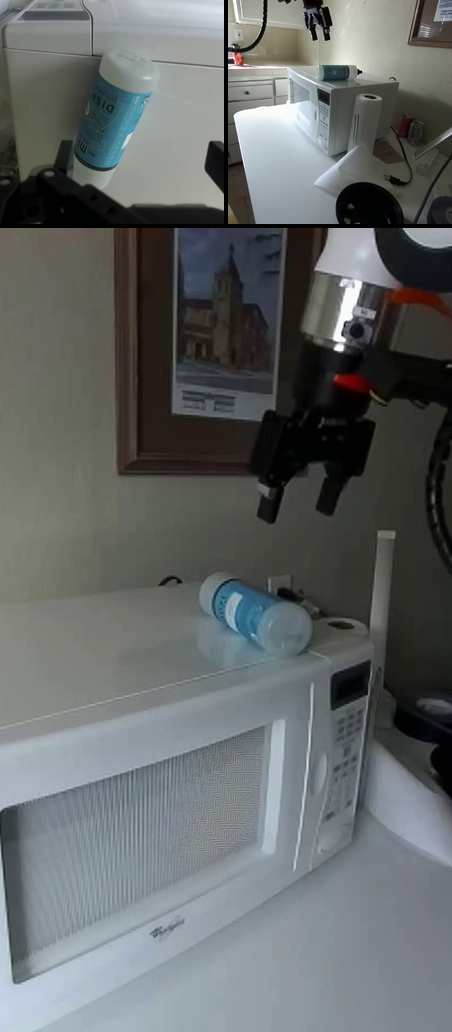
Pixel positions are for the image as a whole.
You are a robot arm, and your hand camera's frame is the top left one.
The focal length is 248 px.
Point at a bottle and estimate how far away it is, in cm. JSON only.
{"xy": [115, 122], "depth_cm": 26.0}
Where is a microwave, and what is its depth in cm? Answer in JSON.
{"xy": [211, 111], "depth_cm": 31.4}
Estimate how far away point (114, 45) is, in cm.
26.9
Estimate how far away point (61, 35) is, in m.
0.265
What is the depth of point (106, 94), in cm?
24.8
